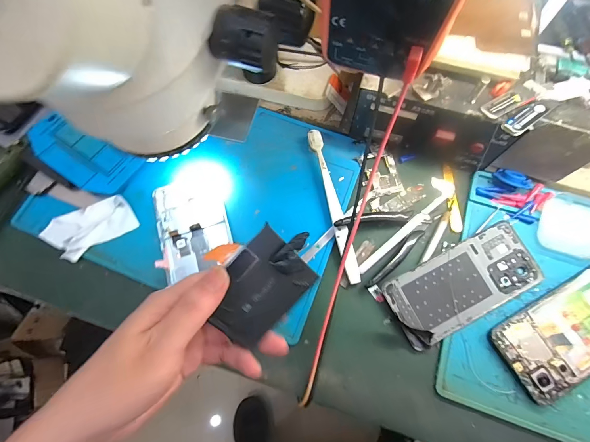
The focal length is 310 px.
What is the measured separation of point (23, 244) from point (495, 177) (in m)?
0.532

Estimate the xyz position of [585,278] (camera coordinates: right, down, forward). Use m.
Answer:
(0.295, 0.058, 0.313)

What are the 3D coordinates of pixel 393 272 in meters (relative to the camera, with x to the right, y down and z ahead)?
(0.101, 0.053, 0.318)

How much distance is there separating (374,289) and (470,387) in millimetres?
121

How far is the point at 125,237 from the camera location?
0.345 metres

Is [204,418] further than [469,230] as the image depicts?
Yes

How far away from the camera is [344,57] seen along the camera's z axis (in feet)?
0.793

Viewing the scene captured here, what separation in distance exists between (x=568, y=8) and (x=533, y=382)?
509mm

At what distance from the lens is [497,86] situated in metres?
0.292

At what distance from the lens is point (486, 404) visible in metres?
0.283

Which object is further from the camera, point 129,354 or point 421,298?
point 421,298

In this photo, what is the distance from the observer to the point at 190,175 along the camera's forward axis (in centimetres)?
36.8

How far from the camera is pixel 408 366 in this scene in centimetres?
29.7

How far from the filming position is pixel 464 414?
0.281 meters

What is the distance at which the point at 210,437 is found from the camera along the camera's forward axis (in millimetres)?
1108

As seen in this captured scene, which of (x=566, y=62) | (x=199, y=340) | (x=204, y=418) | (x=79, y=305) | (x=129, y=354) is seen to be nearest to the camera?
(x=129, y=354)

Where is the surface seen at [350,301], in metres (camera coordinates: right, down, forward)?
(0.058, 0.084, 0.320)

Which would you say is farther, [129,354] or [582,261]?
[582,261]

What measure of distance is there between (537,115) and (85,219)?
0.472m

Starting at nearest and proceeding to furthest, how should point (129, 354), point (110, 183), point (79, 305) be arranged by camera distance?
point (129, 354) → point (79, 305) → point (110, 183)

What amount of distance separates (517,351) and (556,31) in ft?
1.415

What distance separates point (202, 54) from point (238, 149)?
201 mm

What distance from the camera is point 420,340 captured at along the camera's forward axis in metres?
0.299
